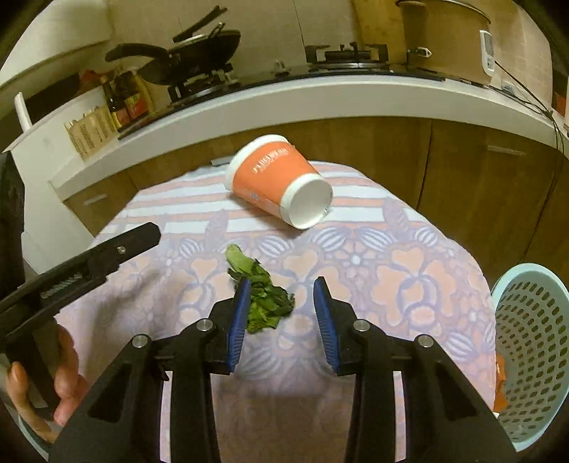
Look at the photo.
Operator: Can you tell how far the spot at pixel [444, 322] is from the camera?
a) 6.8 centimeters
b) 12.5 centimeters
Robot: b
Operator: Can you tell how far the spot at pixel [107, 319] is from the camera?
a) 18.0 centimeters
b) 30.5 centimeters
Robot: a
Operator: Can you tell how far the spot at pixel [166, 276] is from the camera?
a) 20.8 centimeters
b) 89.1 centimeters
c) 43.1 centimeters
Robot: a
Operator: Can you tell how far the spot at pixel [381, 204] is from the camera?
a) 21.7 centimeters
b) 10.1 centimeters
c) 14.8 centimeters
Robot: a
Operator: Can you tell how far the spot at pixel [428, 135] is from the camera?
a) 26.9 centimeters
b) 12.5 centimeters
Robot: a
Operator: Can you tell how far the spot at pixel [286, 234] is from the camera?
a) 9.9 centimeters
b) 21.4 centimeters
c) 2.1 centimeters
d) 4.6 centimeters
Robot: b
